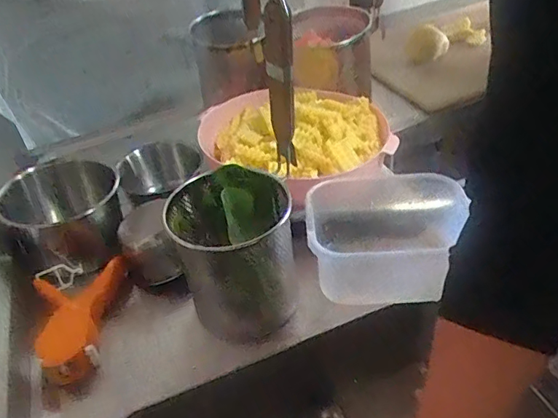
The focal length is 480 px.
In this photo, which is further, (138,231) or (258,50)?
(258,50)

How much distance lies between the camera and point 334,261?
20.86 inches

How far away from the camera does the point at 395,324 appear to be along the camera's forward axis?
0.690 m

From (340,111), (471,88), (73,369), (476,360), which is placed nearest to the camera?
(476,360)

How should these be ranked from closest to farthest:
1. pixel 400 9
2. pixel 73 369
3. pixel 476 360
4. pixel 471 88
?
pixel 476 360
pixel 73 369
pixel 471 88
pixel 400 9

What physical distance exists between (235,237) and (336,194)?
0.483ft

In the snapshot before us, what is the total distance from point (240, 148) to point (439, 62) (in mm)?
547

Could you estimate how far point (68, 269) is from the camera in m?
0.635

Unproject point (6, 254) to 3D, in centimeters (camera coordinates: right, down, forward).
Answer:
(-36.0, 6.0, 63.7)

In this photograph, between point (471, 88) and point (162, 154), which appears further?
point (471, 88)

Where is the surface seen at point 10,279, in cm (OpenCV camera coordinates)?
(-35.9, 9.4, 64.4)

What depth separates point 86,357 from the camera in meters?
0.532

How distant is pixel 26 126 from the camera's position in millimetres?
970

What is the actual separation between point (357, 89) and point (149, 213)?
421mm

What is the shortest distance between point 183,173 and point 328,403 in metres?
0.422

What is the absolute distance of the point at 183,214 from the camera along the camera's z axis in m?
0.537

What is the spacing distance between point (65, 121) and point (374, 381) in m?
0.834

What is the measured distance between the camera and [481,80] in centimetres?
101.3

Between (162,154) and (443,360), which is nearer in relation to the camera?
(443,360)

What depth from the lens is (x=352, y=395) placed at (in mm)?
662

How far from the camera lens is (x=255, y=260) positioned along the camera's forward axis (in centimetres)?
50.4

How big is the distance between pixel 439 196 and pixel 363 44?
12.78 inches

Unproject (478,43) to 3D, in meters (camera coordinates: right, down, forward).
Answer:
(0.425, -0.353, 1.026)
